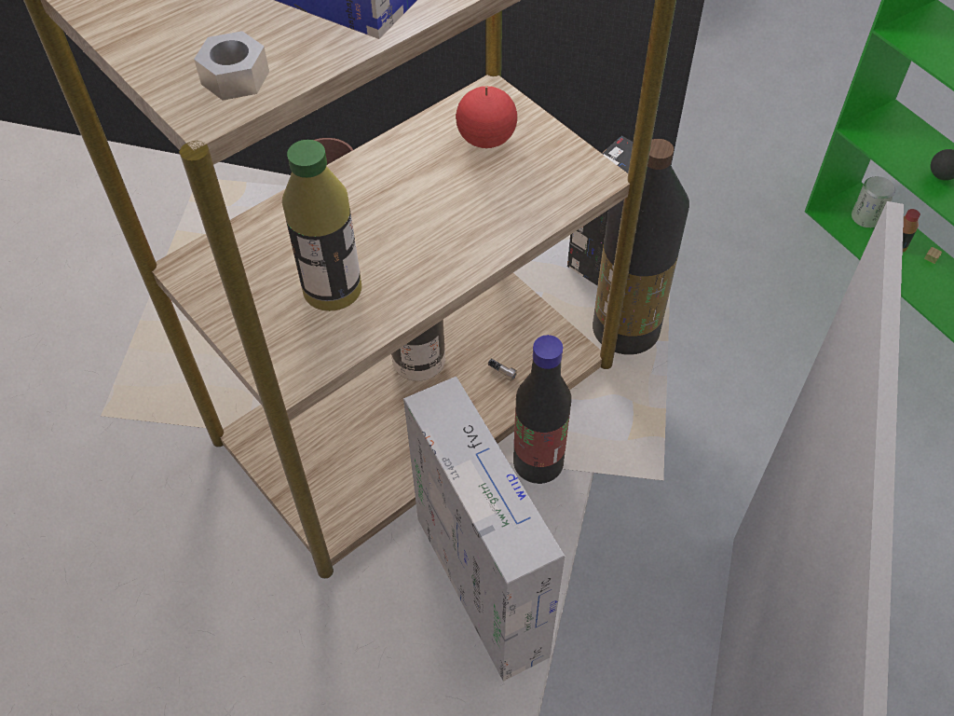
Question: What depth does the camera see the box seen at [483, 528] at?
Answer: About 886 millimetres

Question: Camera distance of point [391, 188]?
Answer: About 1028 millimetres

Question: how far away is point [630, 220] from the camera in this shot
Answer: About 1069 millimetres

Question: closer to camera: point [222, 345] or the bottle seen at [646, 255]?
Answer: Point [222, 345]

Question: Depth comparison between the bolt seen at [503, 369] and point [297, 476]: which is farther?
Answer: The bolt seen at [503, 369]

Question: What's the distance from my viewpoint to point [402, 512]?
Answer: About 1172 millimetres

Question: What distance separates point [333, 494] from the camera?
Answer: About 1171 millimetres

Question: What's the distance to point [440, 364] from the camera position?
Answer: About 1253 millimetres

